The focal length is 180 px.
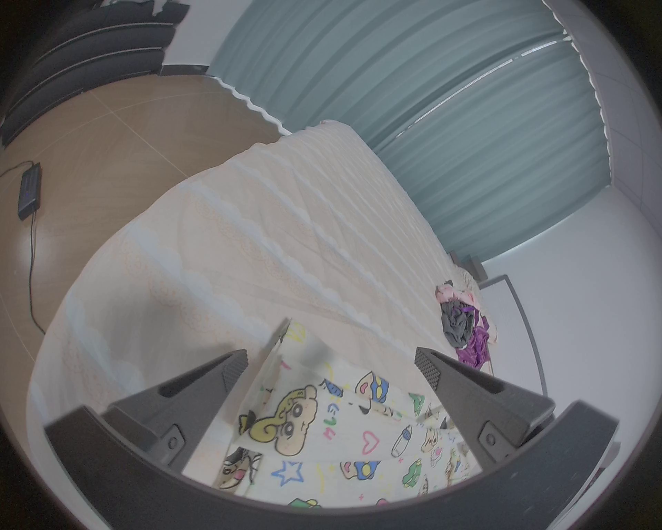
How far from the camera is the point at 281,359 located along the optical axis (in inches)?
4.71

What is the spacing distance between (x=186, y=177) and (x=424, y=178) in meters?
1.57

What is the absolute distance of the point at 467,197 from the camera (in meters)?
1.28

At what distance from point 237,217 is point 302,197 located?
0.374ft

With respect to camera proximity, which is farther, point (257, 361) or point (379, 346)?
point (379, 346)

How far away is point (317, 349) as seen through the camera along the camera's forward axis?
0.14m

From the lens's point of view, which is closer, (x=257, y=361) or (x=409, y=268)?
(x=257, y=361)

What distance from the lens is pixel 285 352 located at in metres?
0.12

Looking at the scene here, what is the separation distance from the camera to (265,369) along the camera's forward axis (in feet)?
0.38

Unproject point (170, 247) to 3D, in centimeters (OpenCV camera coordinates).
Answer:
(-12.1, -1.3, 10.7)

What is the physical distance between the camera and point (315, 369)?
12.8cm

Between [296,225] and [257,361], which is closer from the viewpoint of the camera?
[257,361]

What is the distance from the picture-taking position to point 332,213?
0.29 metres

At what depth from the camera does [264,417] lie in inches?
3.45

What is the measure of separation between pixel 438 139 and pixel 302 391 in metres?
1.60

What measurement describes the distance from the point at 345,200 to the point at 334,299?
0.22 metres

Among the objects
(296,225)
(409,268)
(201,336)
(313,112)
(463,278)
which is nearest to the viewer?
(201,336)

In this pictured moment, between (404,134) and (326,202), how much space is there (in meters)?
1.28

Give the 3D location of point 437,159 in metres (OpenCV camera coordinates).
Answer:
(0.835, -0.821, 1.139)

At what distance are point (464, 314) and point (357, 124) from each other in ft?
4.54

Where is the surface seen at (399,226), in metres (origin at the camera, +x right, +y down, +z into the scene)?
(0.217, -0.122, 0.539)

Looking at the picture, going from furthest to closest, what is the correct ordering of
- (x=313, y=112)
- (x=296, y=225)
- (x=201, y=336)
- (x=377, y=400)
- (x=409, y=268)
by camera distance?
(x=313, y=112) > (x=409, y=268) > (x=296, y=225) > (x=377, y=400) > (x=201, y=336)

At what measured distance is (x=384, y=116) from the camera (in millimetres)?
1024
